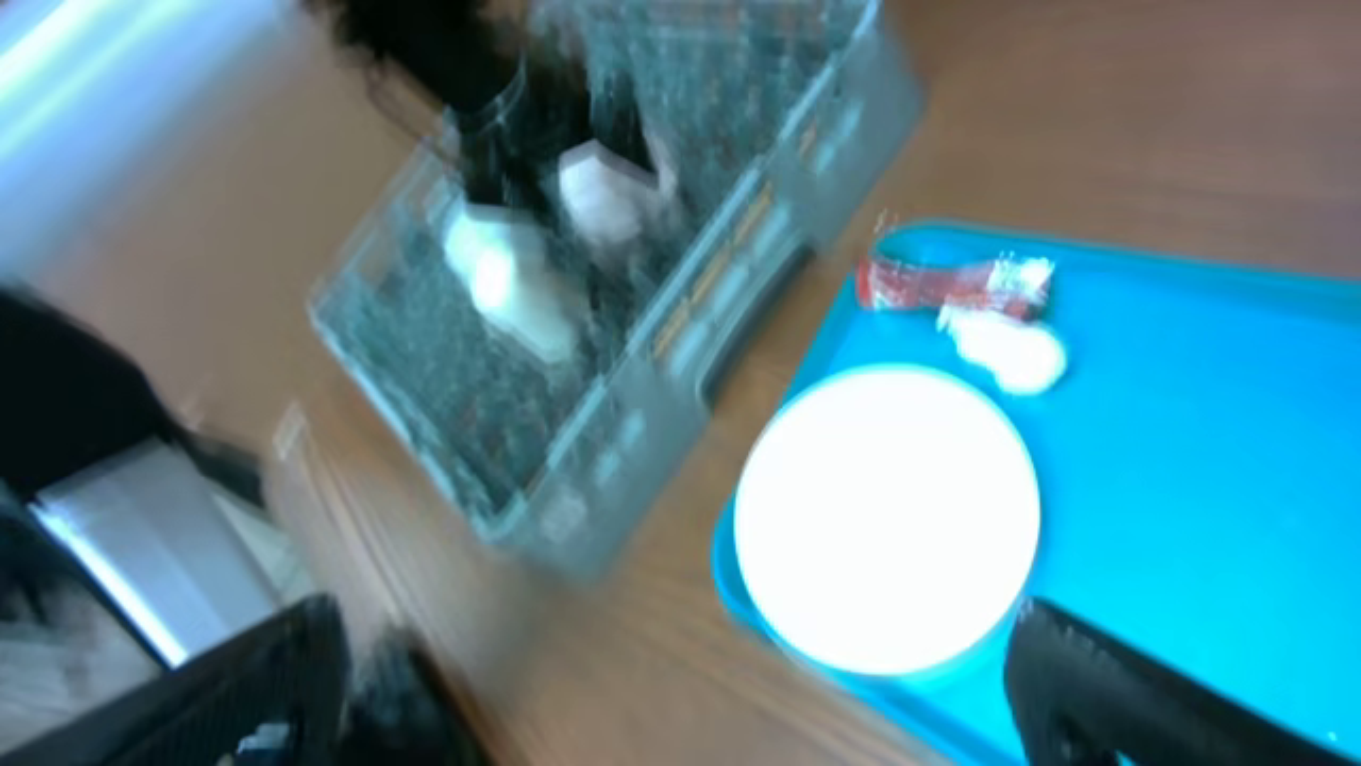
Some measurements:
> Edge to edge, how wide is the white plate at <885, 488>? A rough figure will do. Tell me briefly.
The true width of the white plate at <885, 488> is 18 cm.
